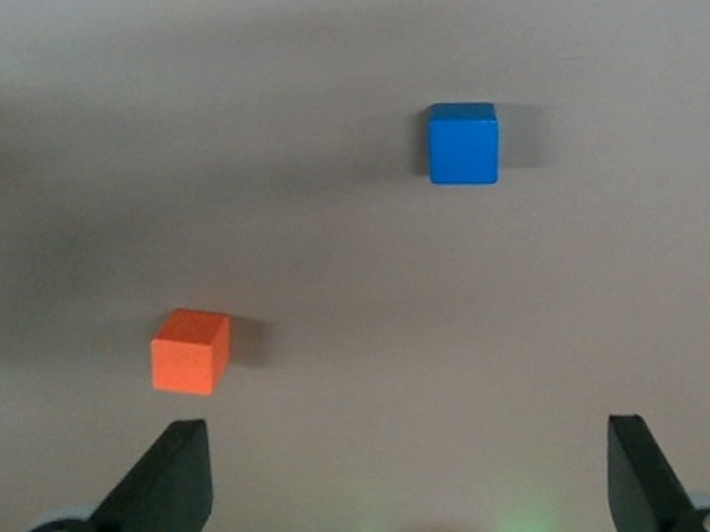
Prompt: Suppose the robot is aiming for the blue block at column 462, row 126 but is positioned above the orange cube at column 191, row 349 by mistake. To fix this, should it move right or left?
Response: Right.

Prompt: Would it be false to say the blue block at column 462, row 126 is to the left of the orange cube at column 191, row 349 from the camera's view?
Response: Yes.

